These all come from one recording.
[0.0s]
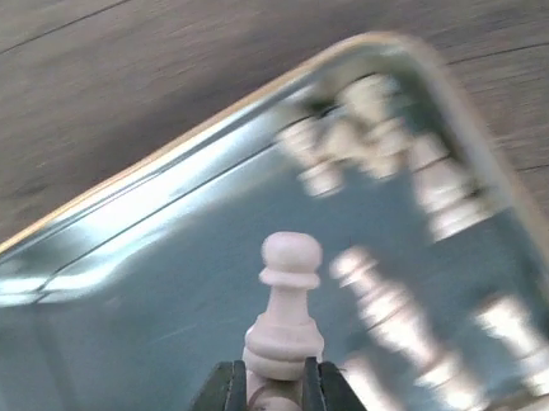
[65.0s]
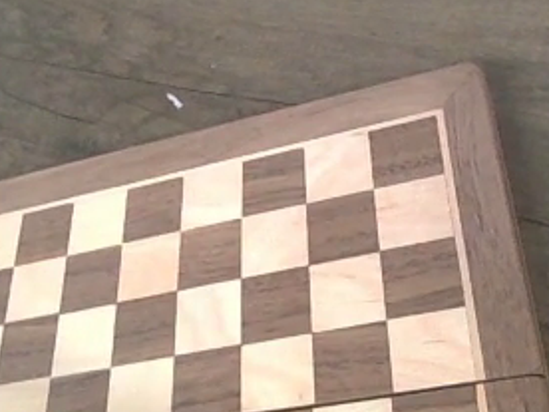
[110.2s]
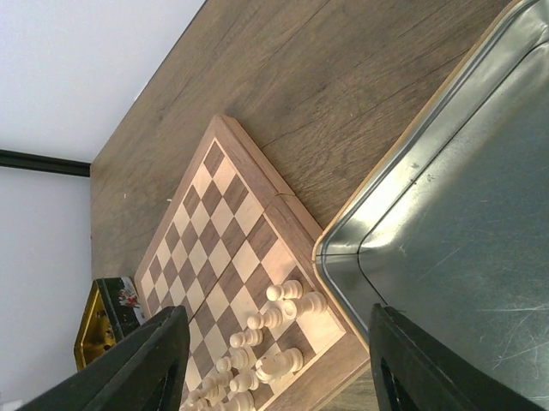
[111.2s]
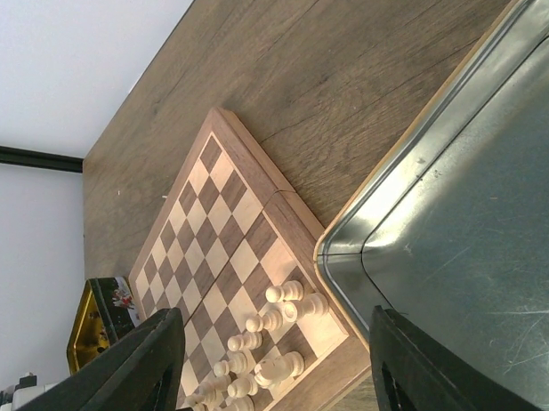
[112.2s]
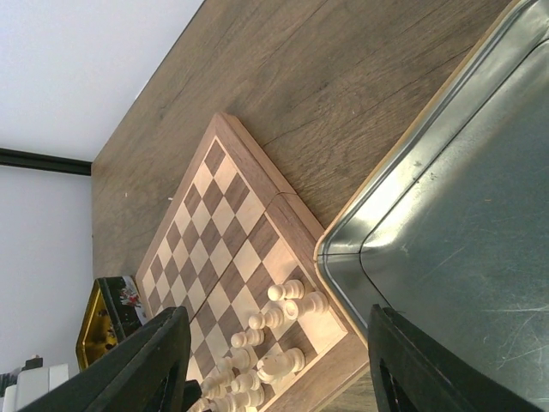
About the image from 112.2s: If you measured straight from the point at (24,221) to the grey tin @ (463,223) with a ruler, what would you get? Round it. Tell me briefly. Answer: About 86 centimetres.
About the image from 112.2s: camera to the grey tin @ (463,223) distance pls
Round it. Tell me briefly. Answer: Close to 20 centimetres.
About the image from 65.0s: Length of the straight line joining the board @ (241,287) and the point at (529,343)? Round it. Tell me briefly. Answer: Around 12 centimetres.
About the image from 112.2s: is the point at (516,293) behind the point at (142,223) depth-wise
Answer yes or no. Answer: No.
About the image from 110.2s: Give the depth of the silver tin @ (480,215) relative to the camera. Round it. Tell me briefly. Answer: Roughly 19 centimetres from the viewpoint.
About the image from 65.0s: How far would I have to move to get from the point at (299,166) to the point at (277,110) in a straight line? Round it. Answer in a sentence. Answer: It comes to 4 centimetres.
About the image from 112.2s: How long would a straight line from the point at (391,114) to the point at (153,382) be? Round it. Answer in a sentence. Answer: That's roughly 23 centimetres.
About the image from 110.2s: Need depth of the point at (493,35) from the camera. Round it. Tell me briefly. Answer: 15 centimetres.
